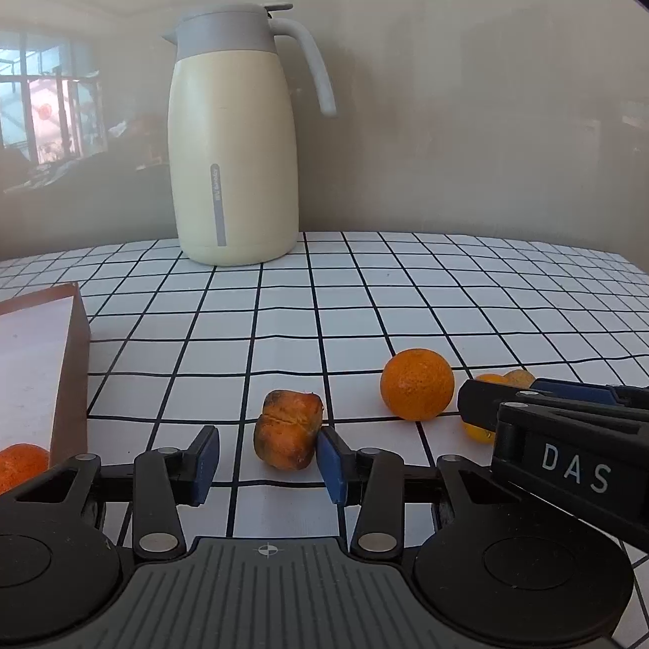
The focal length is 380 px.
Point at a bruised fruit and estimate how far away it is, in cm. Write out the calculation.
Pixel: (289, 430)
Edge pixels: (277, 468), (297, 391)
Size in the image = √((297 − 277)² + (468 − 391)²) = 80 px
Actual size ≈ 3.2 cm
Distance = focal length × actual size ÷ size in the image = 380 × 3.2 ÷ 80 = 15.2 cm
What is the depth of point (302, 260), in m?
0.374
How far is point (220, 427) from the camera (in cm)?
19.3
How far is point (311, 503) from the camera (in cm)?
15.2
